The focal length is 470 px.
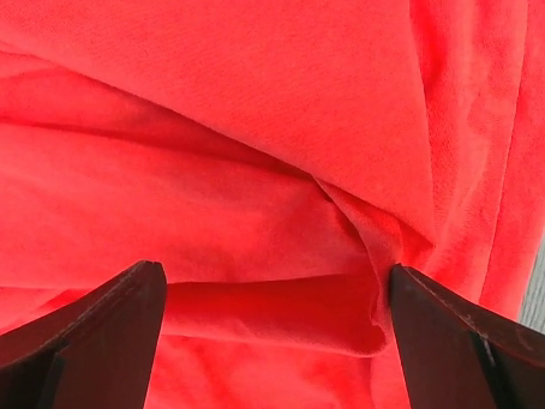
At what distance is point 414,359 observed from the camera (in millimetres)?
120

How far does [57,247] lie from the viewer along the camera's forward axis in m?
0.198

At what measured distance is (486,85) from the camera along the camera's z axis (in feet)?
0.521

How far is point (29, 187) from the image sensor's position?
0.629ft

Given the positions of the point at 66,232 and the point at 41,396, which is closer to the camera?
the point at 41,396

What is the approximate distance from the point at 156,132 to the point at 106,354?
0.098 meters

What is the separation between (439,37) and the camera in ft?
0.492

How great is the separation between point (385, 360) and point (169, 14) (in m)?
0.158

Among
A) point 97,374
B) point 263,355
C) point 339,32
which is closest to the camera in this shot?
point 97,374

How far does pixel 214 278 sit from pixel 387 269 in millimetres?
73

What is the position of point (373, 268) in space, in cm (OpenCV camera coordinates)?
(3.5, 2.2, 16.1)

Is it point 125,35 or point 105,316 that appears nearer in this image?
point 105,316

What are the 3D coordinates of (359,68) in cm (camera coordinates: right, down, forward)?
(2.7, -4.2, 14.5)

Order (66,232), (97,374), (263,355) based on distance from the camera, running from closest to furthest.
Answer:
(97,374) < (66,232) < (263,355)

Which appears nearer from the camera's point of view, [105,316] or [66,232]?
[105,316]

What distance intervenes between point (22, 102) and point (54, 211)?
0.144ft

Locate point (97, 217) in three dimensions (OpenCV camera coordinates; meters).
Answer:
(-0.070, 0.005, 0.191)

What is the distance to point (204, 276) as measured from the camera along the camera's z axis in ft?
0.638

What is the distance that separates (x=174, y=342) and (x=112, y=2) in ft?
0.502

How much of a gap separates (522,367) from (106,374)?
8.0 centimetres

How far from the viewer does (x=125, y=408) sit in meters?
0.112

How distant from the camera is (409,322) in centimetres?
12.5

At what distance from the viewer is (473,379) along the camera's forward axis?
0.084m
